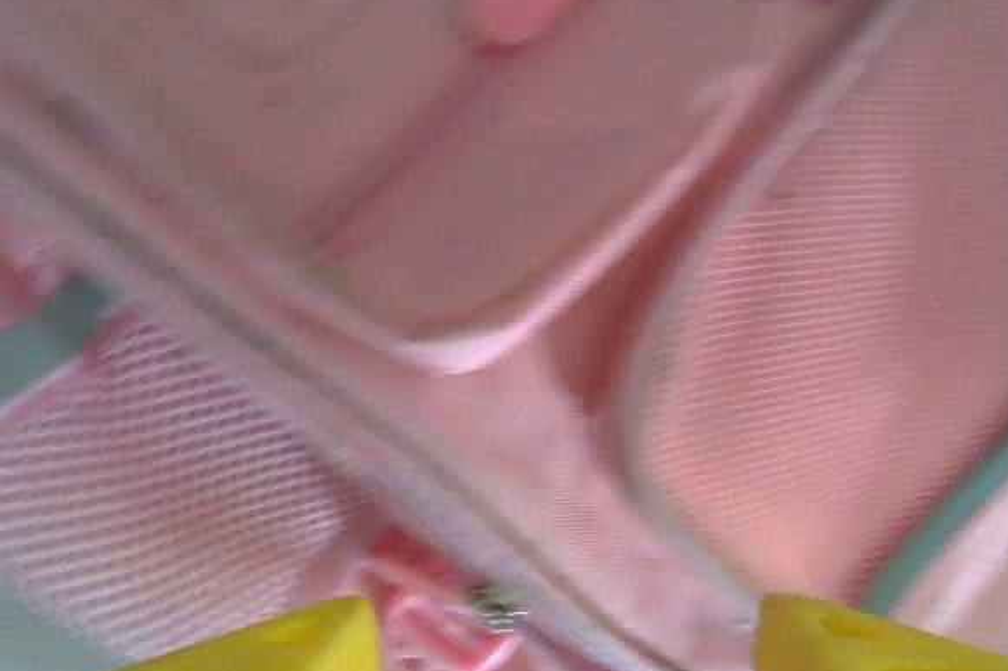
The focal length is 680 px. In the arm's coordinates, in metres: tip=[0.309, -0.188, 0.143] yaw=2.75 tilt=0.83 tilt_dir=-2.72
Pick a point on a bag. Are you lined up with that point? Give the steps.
Bag: at (576, 307)
Spot straight below the gripper: (359, 563)
Error right in the picture ≈ 0.025 m
Error up in the picture ≈ 0.054 m
Picture right, in the arm's axes = (cos(yaw), sin(yaw)) = (cos(2.75), sin(2.75)) = (-0.924, 0.382)
Picture up, in the arm's axes = (-sin(yaw), cos(yaw)) = (-0.382, -0.924)
Move = error right * picture right + error up * picture up = 0.025 * (-0.924, 0.382) + 0.054 * (-0.382, -0.924) = (-0.044, -0.040) m
New position = tip + move = (0.309, -0.188) + (-0.044, -0.040) = (0.265, -0.228) m
Length of the move = sqrt((-0.044)^2 + (-0.040)^2) = 0.059 m
Lined up (within 0.02 m)? 0.059 >= 0.02, so no
